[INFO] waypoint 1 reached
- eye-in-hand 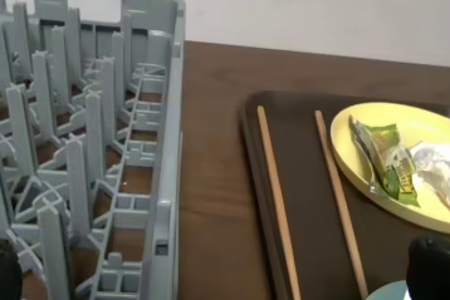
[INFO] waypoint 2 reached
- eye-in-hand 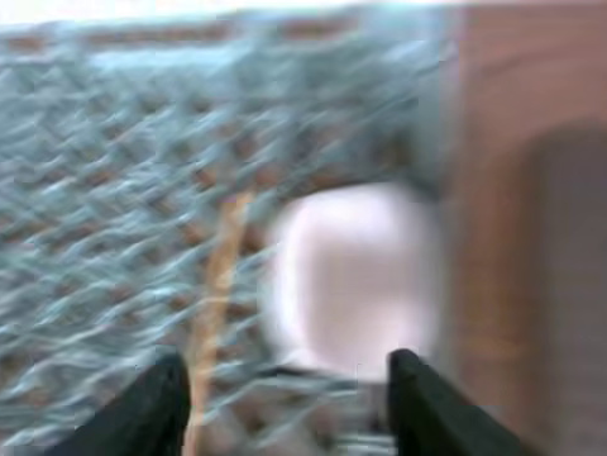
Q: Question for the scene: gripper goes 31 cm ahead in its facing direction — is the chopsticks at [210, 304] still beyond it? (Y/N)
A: N.
